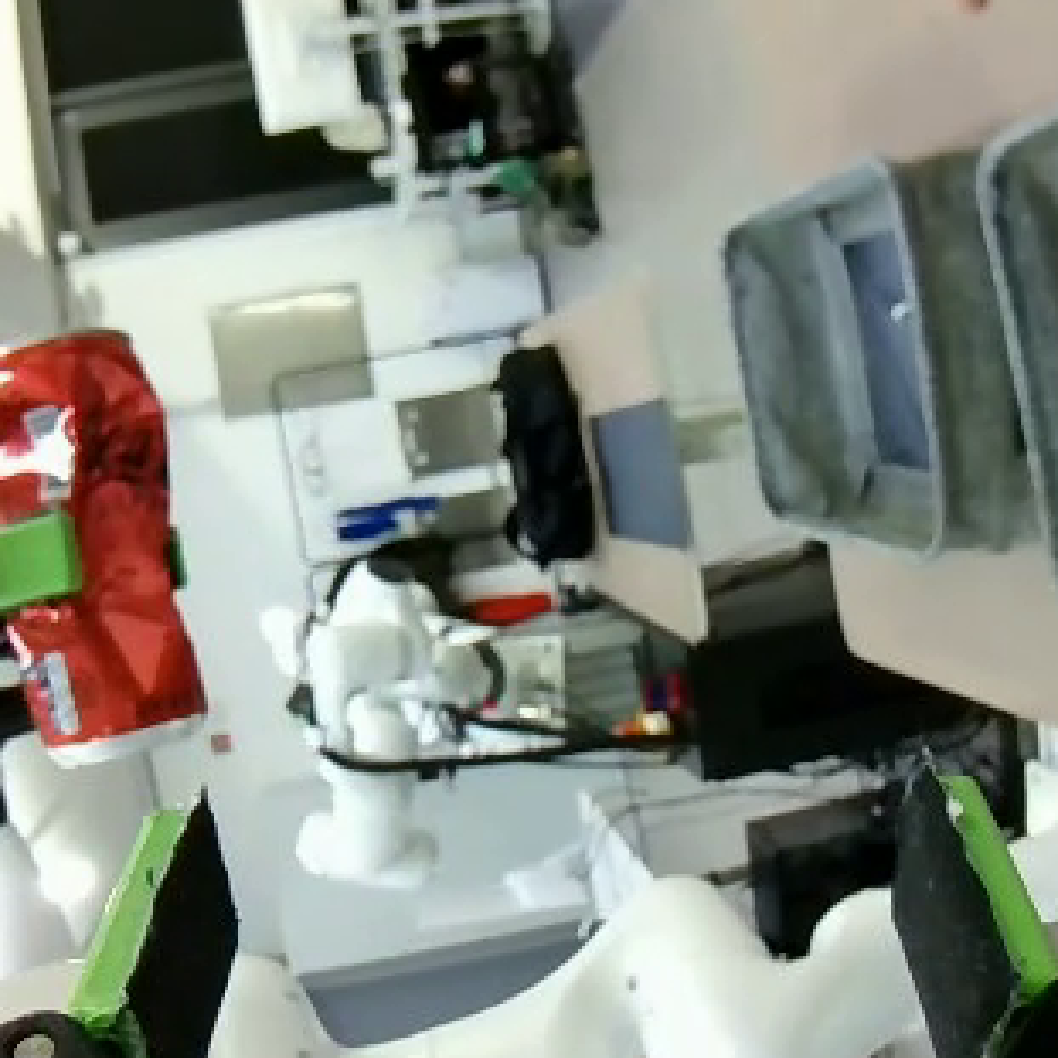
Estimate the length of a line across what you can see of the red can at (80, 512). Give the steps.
Physical size ~ 12.5 cm
Edges: (55, 337), (115, 755)
Apparent size = sqrt((115 - 55)**2 + (755 - 337)**2) = 422 px
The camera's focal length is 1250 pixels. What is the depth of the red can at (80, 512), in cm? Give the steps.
Distance = focal length * physical size / apparent size = 1250 * 12.5 / 422 = 37.0 cm
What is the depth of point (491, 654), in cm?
220.8
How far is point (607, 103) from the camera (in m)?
4.208
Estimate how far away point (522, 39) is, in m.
4.796
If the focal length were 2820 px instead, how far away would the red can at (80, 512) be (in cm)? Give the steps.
Distance = focal length * physical size / apparent size = 2820 * 12.5 / 422 = 83.5 cm
